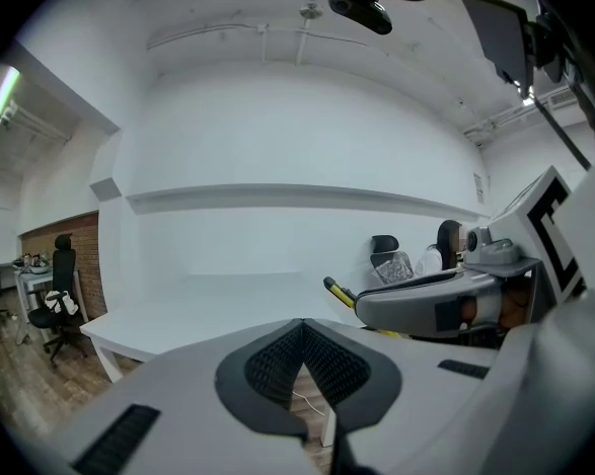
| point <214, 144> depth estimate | 3.5 ft |
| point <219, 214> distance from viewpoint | 4.0 ft |
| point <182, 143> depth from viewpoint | 3.4 ft |
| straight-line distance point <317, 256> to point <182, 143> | 5.1 ft |
